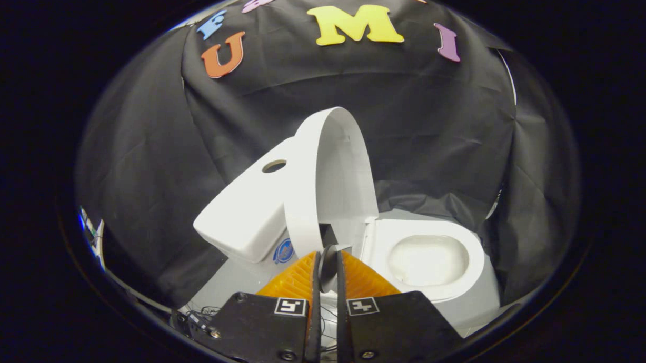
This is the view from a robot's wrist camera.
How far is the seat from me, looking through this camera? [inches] 13.7
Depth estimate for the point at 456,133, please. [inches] 26.4
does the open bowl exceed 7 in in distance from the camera yes
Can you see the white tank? yes
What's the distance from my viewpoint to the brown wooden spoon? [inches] no brown wooden spoon visible
